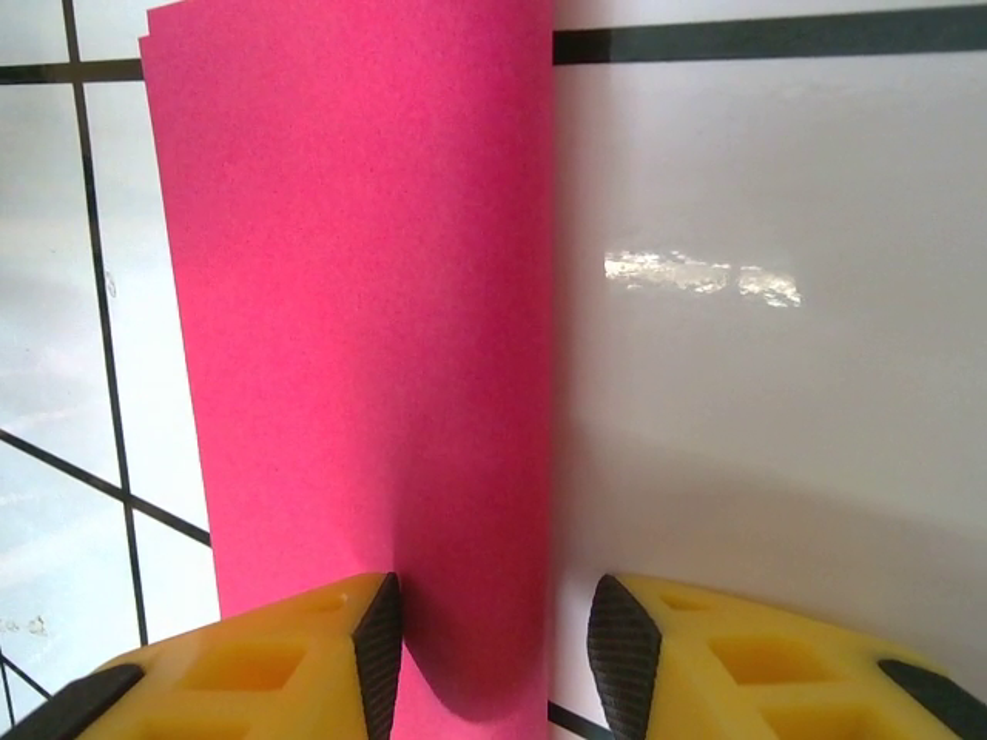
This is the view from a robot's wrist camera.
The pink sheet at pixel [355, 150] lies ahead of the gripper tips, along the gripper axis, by 27 mm.
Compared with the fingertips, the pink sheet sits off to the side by 22 mm to the left.
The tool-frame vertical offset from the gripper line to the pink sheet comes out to 62 mm up.
